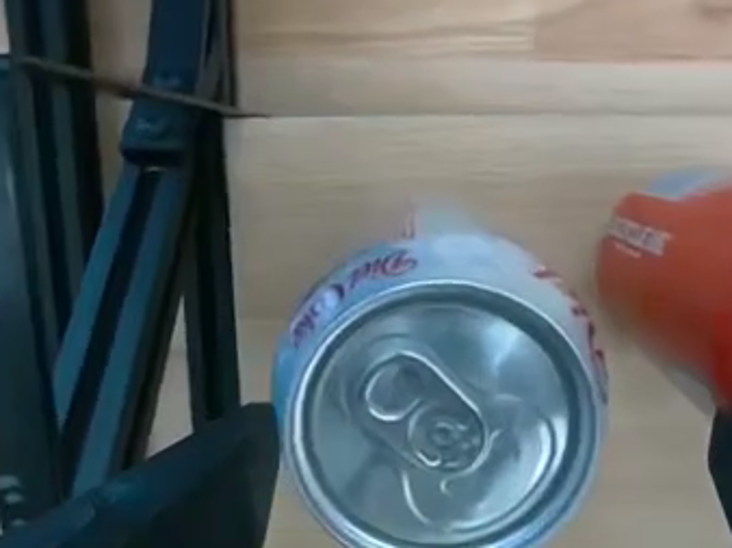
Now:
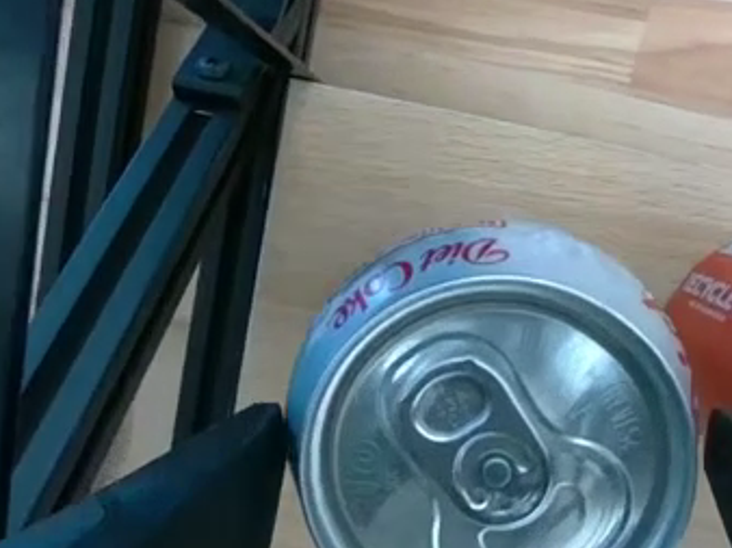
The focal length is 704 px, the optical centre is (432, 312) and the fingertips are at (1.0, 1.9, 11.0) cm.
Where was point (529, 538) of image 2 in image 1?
[480, 479]
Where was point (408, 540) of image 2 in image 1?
[385, 498]
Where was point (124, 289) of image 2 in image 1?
[121, 342]
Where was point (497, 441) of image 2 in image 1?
[437, 411]
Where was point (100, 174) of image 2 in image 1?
[75, 247]
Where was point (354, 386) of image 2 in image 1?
[317, 390]
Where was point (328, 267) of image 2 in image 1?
[295, 277]
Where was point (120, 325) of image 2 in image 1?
[125, 372]
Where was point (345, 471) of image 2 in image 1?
[324, 453]
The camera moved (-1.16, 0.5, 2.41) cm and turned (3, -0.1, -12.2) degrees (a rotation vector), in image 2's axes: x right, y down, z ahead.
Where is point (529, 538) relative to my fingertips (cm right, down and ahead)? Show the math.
Match in image 1: (480, 479)
Lens distortion: small
With the camera's turn undone = (480, 479) rotated by (-3, 0.1, 12.2) degrees = (441, 525)
Parallax in x = 441 − 529 = -88 px
Pixels from centre = 441 − 432 = 9 px
Depth = (focal length × move right − pixels from centre × move ahead) ÷ parallax = (704 × (-1.16) − 9 × 2.41) ÷ (-88) = (-816.64 − 21.69) ÷ (-88) = -838.33 ÷ (-88) = 9.5 cm
Right of the camera = (x − centre x) × depth ÷ focal length = (529 − 432) × 9.5 ÷ 704 = 1.3 cm
Down from the camera = (y − centre y) × depth ÷ focal length = (538 − 312) × 9.5 ÷ 704 = 3.0 cm
Offset = (right, down, depth) − fingertips = (1.3, 3.0, 9.5) − (1.0, 1.9, 11.0) = (0.3, 1.1, -1.5) cm
Would closing now pinch that exact spot? yes
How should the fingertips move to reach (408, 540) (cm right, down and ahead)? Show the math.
Match in image 1: (385, 498)
Lens distortion: small
With the camera's turn undone = (385, 498) rotated by (-3, 0.1, 12.2) degrees = (343, 523)
Parallax in x = 343 − 408 = -65 px
Pixels from centre = 343 − 432 = -89 px
Depth = (focal length × move right − pixels from centre × move ahead) ÷ parallax = (704 × (-1.16) − (-89) × 2.41) ÷ (-65) = (-816.64 − (-214.49)) ÷ (-65) = -602.15 ÷ (-65) = 9.3 cm
Right of the camera = (x − centre x) × depth ÷ focal length = (408 − 432) × 9.3 ÷ 704 = -0.3 cm
Down from the camera = (y − centre y) × depth ÷ focal length = (540 − 312) × 9.3 ÷ 704 = 3.0 cm
Offset = (right, down, depth) − fingertips = (-0.3, 3.0, 9.3) − (1.0, 1.9, 11.0) = (-1.3, 1.1, -1.7) cm
Would closing now pinch that exact spot? yes
